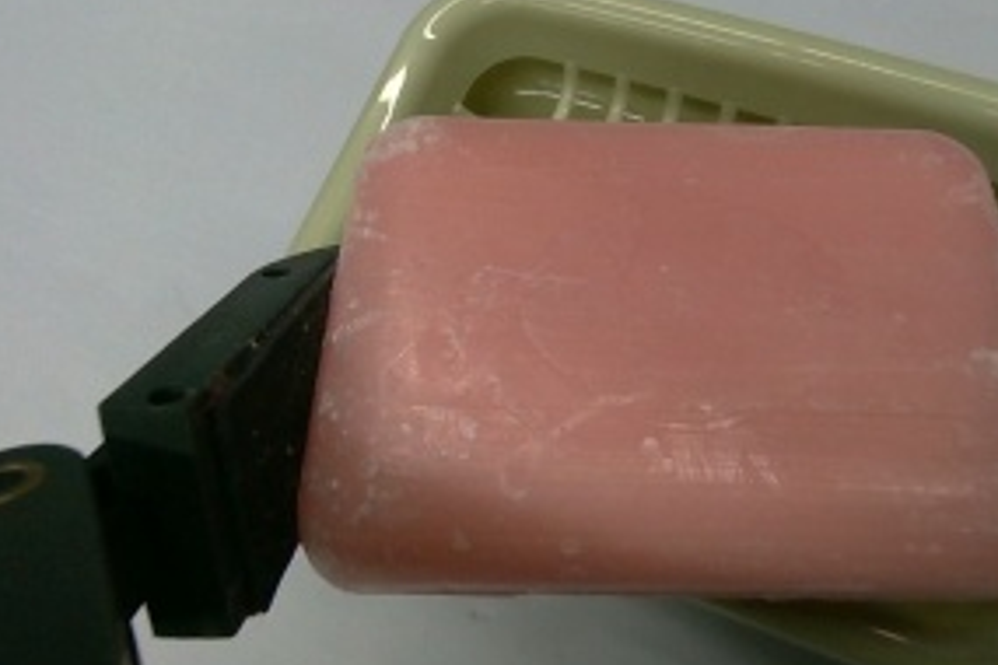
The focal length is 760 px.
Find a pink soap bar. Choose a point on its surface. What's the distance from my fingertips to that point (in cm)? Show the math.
Where the fingertips would meet: pixel (661, 306), depth ≈ 11.2 cm
Pink soap bar: pixel (681, 379), depth ≈ 7.2 cm
Forward = object depth - fingertip depth = 7.2 - 11.2 = -4.0 cm
Right of the fingertips ≈ -0.1 cm
Down from the fingertips ≈ 0.5 cm
Straight-line distance = √(forward² + right² + down²) = √((-4.0)² + (-0.1)² + 0.5²) = 4.0 cm
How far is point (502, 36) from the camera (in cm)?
13.8
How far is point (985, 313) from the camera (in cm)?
7.7
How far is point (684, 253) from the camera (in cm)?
7.9
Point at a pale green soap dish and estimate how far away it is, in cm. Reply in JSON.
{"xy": [534, 43], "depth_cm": 13.8}
